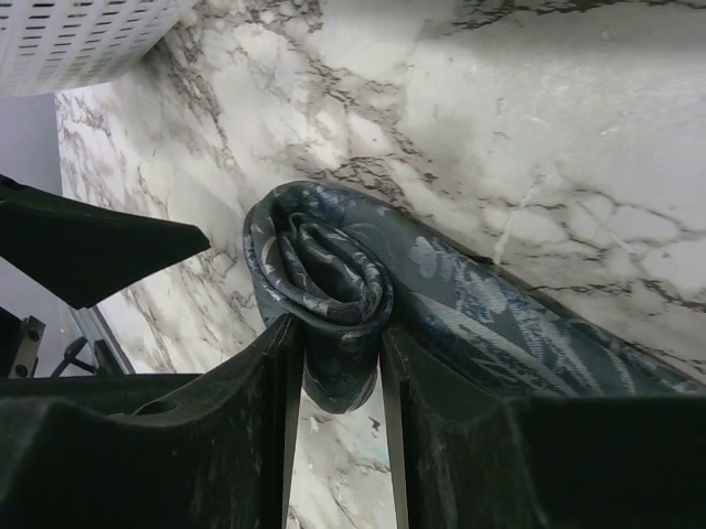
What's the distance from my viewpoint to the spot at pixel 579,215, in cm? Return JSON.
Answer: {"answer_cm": 11.2}
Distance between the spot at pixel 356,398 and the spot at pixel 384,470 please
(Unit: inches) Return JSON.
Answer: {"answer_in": 2.3}
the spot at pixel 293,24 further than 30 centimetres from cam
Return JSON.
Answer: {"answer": false}
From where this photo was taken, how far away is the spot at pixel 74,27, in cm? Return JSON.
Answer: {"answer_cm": 19.0}
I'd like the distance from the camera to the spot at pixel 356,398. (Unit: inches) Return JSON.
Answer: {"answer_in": 5.9}
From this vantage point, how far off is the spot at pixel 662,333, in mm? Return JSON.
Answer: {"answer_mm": 103}
